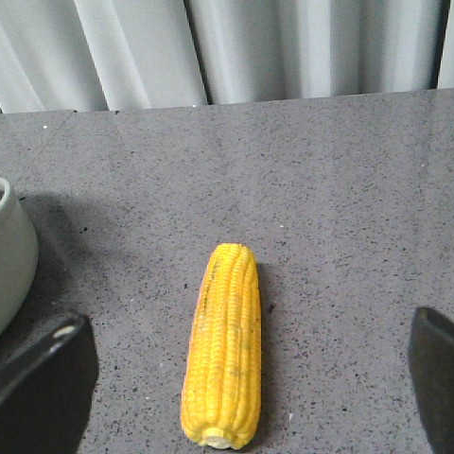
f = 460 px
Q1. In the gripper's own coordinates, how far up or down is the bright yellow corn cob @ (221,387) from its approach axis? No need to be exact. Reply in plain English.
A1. The up/down offset of the bright yellow corn cob @ (221,387) from the tool axis, in the gripper's own frame, is 12 centimetres down.

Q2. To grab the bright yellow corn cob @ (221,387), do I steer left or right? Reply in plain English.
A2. With respect to the fingers, the bright yellow corn cob @ (221,387) is located on the left.

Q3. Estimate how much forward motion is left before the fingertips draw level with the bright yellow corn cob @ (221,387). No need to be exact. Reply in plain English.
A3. To be level with the bright yellow corn cob @ (221,387), the gripper must still advance 13 centimetres.

